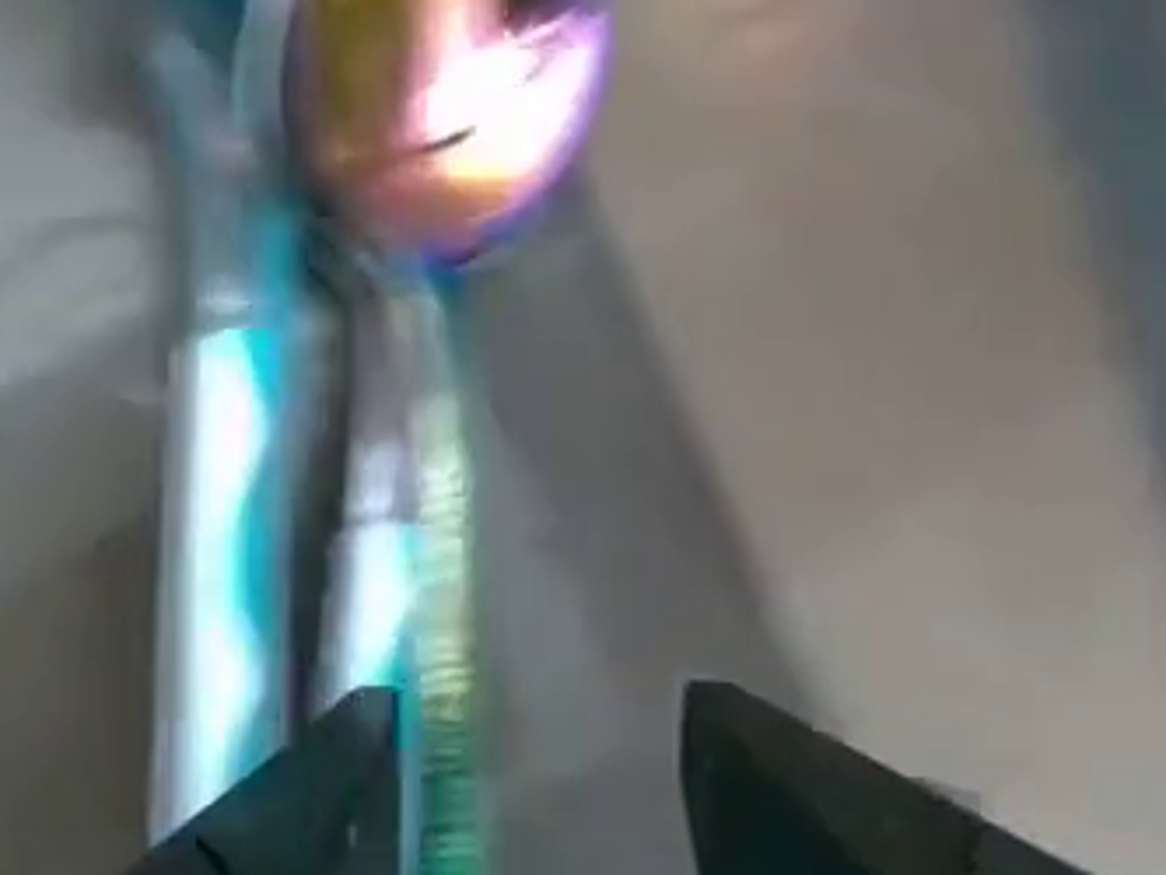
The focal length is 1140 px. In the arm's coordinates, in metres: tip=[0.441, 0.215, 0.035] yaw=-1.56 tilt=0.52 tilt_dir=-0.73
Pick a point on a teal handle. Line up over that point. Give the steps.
Teal handle: at (428, 799)
Spot straight below the gripper: (495, 708)
Gap right in the picture ≈ -0.008 m
Gap up in the picture ≈ -0.009 m
Picture right, in the arm's axes = (cos(yaw), sin(yaw)) = (cos(-1.56), sin(-1.56)) = (0.011, -1.000)
Picture up, in the arm's axes = (-sin(yaw), cos(yaw)) = (1.000, 0.011)
Move = gap right × picture right + gap up × picture up = -0.008 × (0.011, -1.000) + (-0.009) × (1.000, 0.011) = (-0.009, 0.008) m
Goal = tip + move = (0.441, 0.215) + (-0.009, 0.008) = (0.432, 0.223) m
Distance to move = √((-0.009)² + 0.008²) = 0.012 m
Already lined up (within 0.02 m)? 0.012 < 0.02, so yes
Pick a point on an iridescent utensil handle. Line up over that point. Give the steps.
Iridescent utensil handle: at (439, 586)
Spot straight below the gripper: (495, 708)
Gap right in the picture ≈ -0.007 m
Gap up in the picture ≈ 0.013 m
Picture right, in the arm's axes = (cos(yaw), sin(yaw)) = (cos(-1.56), sin(-1.56)) = (0.011, -1.000)
Picture up, in the arm's axes = (-sin(yaw), cos(yaw)) = (1.000, 0.011)
Move = gap right × picture right + gap up × picture up = -0.007 × (0.011, -1.000) + 0.013 × (1.000, 0.011) = (0.013, 0.007) m
Goal = tip + move = (0.441, 0.215) + (0.013, 0.007) = (0.454, 0.222) m
Distance to move = √(0.013² + 0.007²) = 0.015 m
Already lined up (within 0.02 m)? 0.015 < 0.02, so yes
